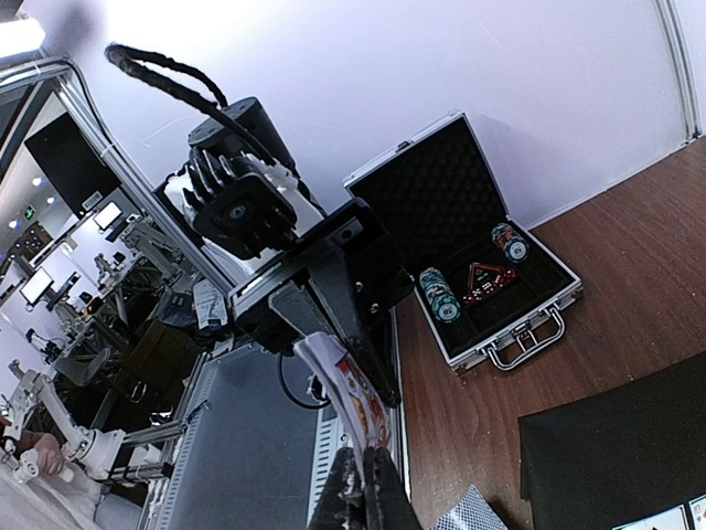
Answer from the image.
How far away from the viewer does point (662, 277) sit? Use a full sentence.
The scene depth at point (662, 277) is 37.4 cm.
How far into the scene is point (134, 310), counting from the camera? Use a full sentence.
In camera coordinates, point (134, 310) has a depth of 319.5 cm.
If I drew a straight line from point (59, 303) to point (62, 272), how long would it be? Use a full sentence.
From point (59, 303) to point (62, 272) it is 37.4 cm.
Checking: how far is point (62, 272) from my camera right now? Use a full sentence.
The photo places point (62, 272) at a depth of 272.5 cm.
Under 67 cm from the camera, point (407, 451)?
Yep.
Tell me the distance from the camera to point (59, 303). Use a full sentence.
The range from the camera to point (59, 303) is 250.9 cm.
